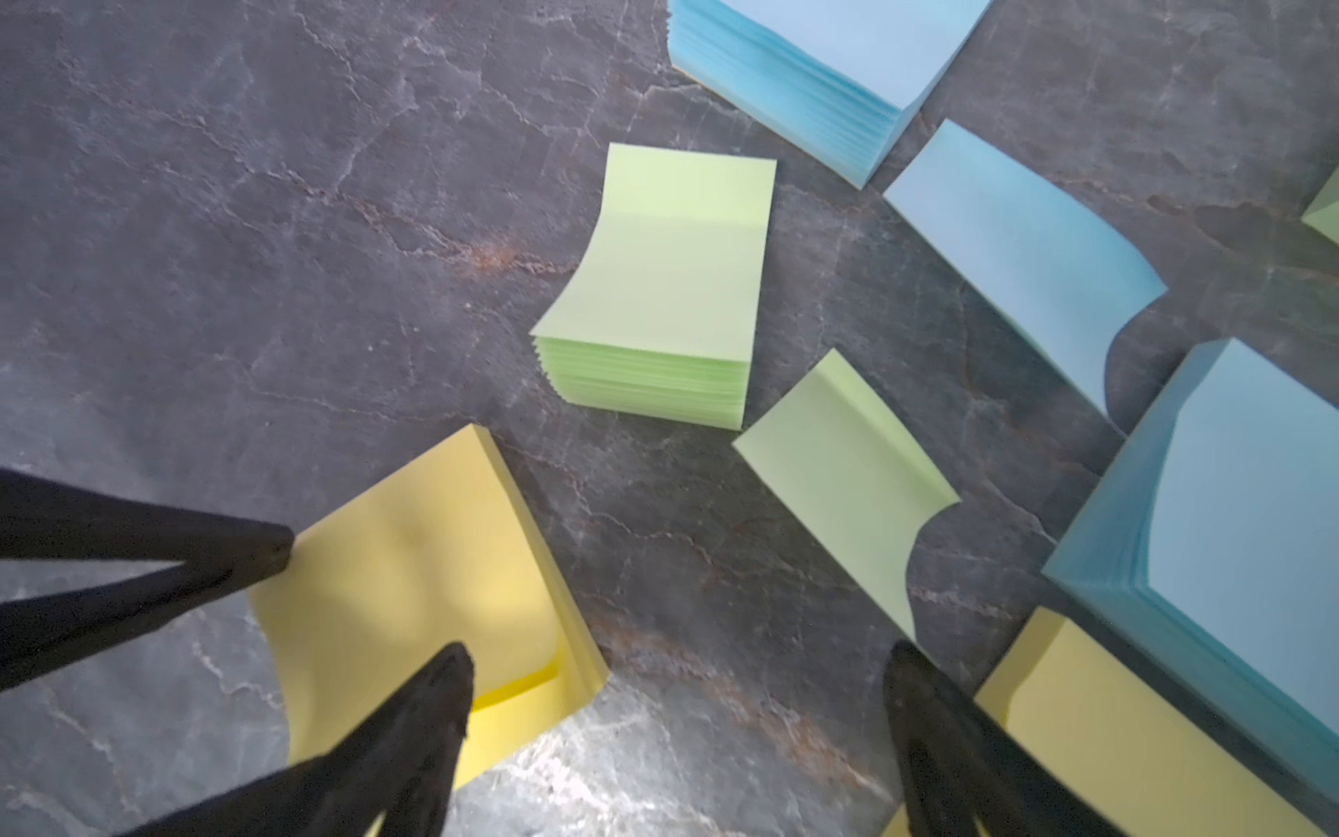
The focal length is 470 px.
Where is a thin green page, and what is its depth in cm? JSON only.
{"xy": [830, 448], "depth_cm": 13.5}
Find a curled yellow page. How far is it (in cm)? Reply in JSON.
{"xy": [467, 591], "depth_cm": 12.9}
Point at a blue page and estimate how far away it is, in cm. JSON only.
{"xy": [1057, 271], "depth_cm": 13.4}
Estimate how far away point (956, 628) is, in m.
0.128
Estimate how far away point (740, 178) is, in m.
0.140
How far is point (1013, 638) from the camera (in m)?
0.127
